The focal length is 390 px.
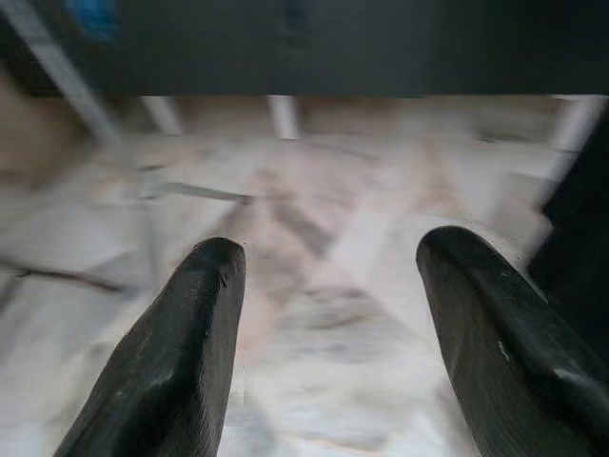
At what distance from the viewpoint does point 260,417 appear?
28.93 inches

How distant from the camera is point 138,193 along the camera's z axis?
2.271ft

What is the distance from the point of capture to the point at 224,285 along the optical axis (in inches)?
2.96

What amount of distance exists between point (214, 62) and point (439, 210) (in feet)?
2.085

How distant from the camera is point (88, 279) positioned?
863 mm

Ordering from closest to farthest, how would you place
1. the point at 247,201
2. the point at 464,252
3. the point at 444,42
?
the point at 464,252 → the point at 444,42 → the point at 247,201

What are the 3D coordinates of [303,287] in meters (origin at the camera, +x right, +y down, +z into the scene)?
(-0.012, 0.133, 0.878)

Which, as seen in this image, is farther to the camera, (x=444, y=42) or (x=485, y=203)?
(x=485, y=203)

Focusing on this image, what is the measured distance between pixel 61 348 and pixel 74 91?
601mm

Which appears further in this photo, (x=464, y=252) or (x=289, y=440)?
(x=289, y=440)

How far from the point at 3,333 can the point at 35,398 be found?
206mm

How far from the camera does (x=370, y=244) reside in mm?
914

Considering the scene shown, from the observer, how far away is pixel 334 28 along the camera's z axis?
798 millimetres

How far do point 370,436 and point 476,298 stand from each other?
2.367 ft

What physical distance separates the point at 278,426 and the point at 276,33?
0.792 meters

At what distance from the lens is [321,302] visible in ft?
2.795

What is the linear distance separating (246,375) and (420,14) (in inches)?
31.51

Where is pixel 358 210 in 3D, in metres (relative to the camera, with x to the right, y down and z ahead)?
(0.126, -0.043, 0.975)

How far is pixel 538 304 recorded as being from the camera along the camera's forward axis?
0.064 meters

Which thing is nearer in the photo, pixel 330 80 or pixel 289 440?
pixel 289 440

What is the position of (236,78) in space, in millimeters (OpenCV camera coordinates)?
(-171, -356, 919)

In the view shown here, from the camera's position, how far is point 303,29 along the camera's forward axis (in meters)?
0.809

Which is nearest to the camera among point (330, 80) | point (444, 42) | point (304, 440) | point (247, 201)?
point (304, 440)
